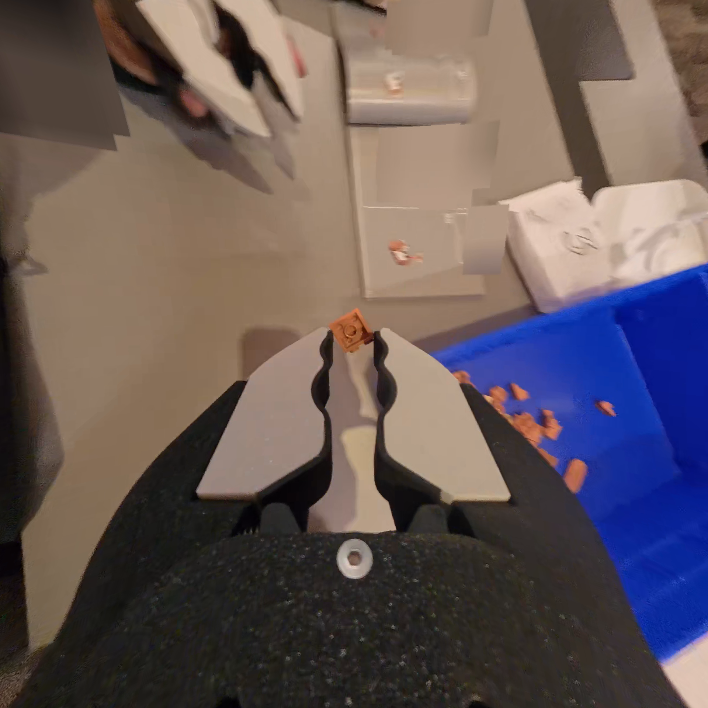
point (114, 323) compared to point (577, 208), nearer: Point (114, 323).
measured distance point (393, 283) to point (114, 323): 0.248m.
point (573, 498) to point (681, 551) straight line: 0.291m.
camera range to point (393, 283): 0.290m.
